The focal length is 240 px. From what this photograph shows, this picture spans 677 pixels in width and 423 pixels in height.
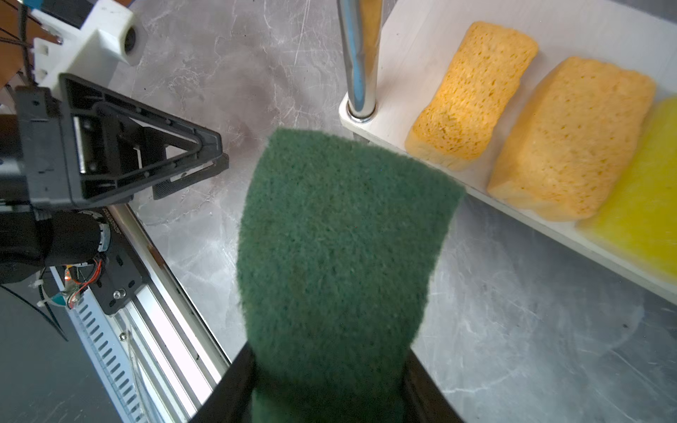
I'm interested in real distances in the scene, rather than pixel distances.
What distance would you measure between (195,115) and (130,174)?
0.229 meters

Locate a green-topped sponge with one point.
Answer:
(340, 238)

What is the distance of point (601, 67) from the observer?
0.176 metres

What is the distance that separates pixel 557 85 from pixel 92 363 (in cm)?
57.9

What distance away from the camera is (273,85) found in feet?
1.056

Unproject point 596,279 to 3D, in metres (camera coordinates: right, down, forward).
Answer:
(0.273, 0.072, 0.244)

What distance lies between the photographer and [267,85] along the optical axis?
0.323 m

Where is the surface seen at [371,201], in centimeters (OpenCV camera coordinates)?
(1.3, -0.1, 7.6)

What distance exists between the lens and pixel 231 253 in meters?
0.304

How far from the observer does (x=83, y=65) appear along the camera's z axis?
166 millimetres

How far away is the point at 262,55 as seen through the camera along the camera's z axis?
0.330 m

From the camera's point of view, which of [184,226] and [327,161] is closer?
[327,161]

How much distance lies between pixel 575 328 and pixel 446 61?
282 mm

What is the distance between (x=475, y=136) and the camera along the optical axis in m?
0.184

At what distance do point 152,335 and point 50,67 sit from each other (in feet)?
0.963

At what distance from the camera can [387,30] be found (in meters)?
0.237

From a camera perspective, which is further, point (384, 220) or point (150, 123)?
point (150, 123)
